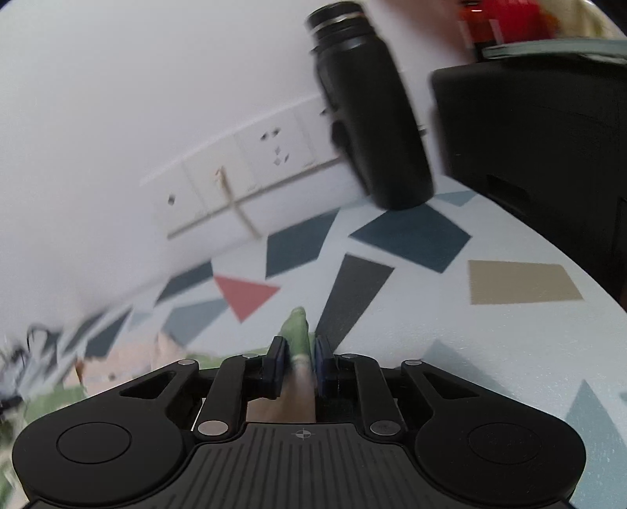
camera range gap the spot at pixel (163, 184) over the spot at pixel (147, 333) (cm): 6
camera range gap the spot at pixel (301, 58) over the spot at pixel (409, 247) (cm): 5
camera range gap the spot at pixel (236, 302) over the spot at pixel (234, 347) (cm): 6
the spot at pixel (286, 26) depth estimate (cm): 29
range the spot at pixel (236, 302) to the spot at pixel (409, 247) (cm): 18
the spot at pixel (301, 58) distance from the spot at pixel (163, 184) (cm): 27
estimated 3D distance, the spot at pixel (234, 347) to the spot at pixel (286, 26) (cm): 40
